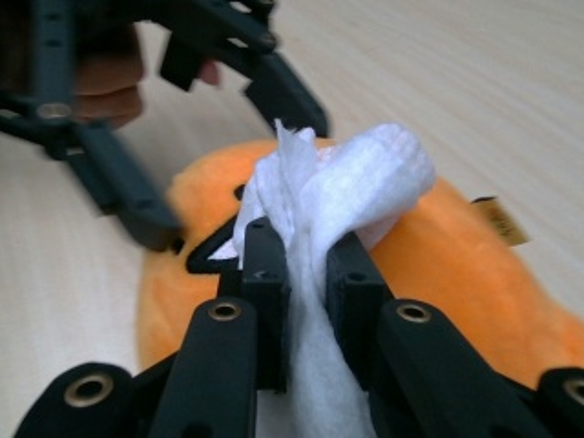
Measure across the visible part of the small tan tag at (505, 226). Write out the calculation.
Physical span ≈ 3.3 cm
Opposite edges: (481, 197), (521, 244)
Span in pixels = √((521 - 481)² + (244 - 197)²) = 62 px
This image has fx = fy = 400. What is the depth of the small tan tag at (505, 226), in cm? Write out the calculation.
Depth = focal length × physical span / span in pixels = 400 × 3.3 / 62 = 21.3 cm
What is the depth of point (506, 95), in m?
0.288
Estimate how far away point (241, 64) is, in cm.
16.1
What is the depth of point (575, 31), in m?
0.335
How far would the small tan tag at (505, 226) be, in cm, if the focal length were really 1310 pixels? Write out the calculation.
Depth = focal length × physical span / span in pixels = 1310 × 3.3 / 62 = 69.7 cm
